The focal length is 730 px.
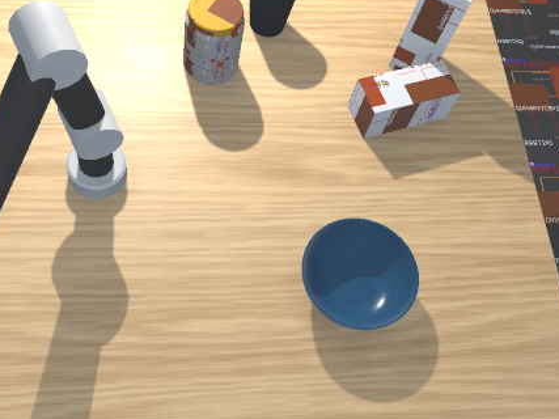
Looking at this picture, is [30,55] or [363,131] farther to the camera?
[363,131]

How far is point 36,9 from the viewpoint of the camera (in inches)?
30.53

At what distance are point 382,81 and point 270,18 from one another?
0.212 meters

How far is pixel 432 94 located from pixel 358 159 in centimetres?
15.0

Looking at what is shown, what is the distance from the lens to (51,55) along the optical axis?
2.486 feet

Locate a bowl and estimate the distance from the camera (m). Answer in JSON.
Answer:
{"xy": [360, 274], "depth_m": 1.061}

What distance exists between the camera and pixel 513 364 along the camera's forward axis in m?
1.038

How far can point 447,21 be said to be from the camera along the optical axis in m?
1.118

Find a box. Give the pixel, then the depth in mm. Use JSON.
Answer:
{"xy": [402, 98], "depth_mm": 1131}

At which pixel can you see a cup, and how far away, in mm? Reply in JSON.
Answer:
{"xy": [272, 4], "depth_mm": 1156}

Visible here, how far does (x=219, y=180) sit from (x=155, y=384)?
1.056 feet

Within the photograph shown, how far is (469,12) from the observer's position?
133.4 cm

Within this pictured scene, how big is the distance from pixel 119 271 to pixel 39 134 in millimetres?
254

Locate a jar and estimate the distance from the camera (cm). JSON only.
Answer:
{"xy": [212, 36], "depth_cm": 107.3}

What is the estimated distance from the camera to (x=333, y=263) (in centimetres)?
106.0

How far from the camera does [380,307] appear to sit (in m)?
1.036

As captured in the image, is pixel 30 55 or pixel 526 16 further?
pixel 526 16

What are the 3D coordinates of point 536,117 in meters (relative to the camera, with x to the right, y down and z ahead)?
(0.805, -0.289, 2.326)

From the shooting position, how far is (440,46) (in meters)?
1.163

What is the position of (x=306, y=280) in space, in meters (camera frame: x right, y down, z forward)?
(0.038, 0.099, 1.013)
